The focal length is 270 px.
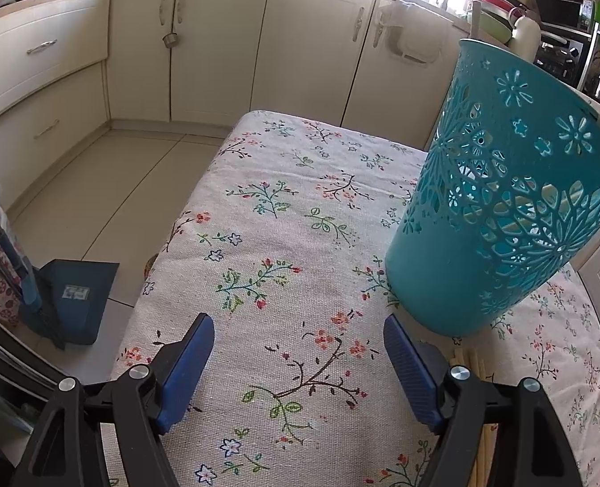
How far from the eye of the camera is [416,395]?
0.08 m

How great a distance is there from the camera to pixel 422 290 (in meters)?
0.15

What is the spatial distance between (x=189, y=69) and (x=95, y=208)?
0.64 metres

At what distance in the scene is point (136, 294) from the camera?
0.57 metres

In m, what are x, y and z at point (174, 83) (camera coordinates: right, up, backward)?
(-0.519, 0.665, -0.903)

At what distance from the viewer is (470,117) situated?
9.4 centimetres

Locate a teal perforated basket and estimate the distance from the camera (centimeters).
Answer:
(508, 206), 9.0 centimeters

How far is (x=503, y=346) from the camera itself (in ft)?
0.51

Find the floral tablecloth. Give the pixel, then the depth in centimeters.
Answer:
(282,232), 19.1 centimeters

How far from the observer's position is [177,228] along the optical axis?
0.568 ft

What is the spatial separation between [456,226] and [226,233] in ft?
0.46

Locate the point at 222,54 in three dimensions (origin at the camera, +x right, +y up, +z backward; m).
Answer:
(-0.291, 0.715, -0.825)

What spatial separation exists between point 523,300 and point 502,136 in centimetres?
20.1

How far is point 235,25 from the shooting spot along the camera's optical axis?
0.74m

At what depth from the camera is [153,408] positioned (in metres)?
0.06

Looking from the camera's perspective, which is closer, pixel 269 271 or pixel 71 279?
pixel 269 271

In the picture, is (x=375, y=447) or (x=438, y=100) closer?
(x=375, y=447)

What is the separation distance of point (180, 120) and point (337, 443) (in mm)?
1255

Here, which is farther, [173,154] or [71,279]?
[173,154]
